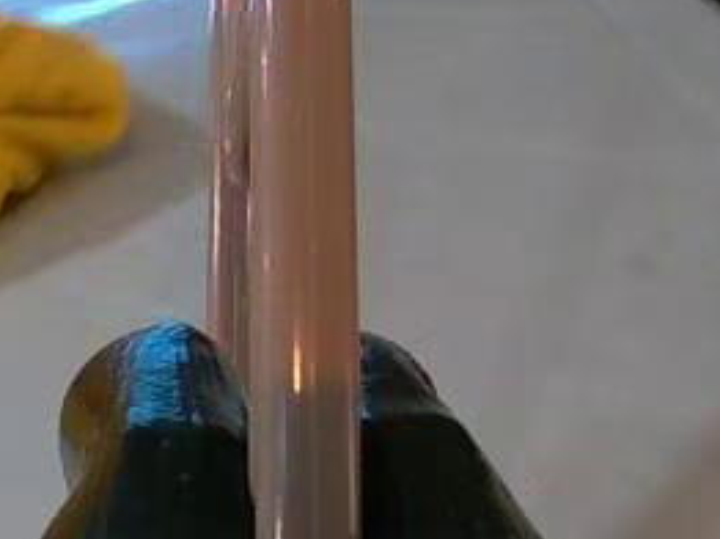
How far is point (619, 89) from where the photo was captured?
1.198 ft

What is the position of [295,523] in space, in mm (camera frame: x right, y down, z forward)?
(-4, 15, 63)

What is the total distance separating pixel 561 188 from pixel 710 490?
0.417 ft

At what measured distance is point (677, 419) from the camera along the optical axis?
0.686ft

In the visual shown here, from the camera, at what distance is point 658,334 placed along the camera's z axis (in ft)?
0.771

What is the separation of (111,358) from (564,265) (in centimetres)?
19.1

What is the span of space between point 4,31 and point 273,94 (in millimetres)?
243

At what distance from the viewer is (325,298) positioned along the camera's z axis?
6.7cm

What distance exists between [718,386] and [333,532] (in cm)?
16.7

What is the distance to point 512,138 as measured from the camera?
13.37 inches

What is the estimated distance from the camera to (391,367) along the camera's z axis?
0.269ft

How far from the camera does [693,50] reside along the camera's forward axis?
0.384 m

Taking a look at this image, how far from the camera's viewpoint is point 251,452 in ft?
0.218

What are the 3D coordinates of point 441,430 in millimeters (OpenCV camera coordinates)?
(5, 10, 73)

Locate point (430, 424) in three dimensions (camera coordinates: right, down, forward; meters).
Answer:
(0.004, 0.010, 0.074)

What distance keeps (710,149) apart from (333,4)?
258 mm

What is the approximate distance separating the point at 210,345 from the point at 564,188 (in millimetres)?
229

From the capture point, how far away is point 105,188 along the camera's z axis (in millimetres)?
323
